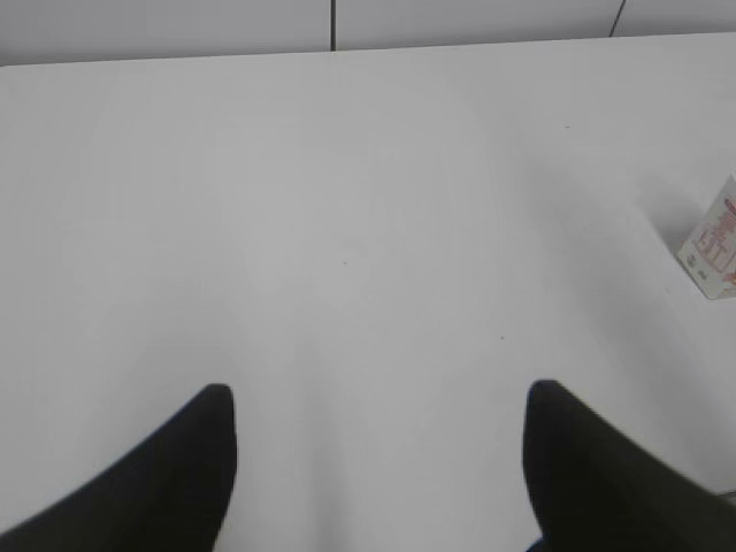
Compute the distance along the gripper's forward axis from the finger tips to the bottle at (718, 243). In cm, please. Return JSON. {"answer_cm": 32}
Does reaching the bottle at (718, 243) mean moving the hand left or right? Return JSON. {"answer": "right"}
